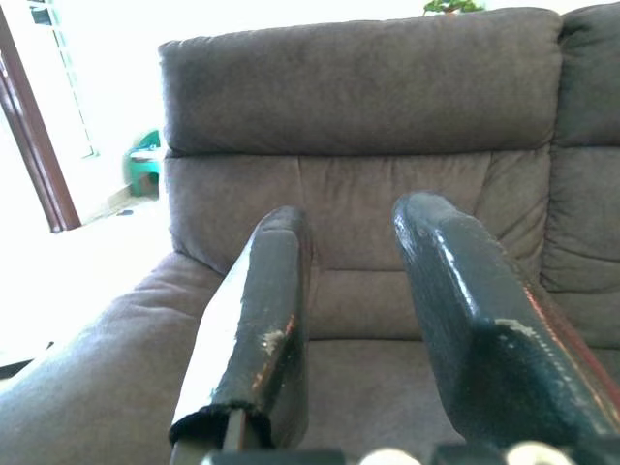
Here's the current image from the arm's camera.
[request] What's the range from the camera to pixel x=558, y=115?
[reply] 61.0 centimeters
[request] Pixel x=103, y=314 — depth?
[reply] 57.4 centimeters
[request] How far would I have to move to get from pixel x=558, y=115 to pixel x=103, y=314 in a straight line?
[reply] 75.9 centimeters
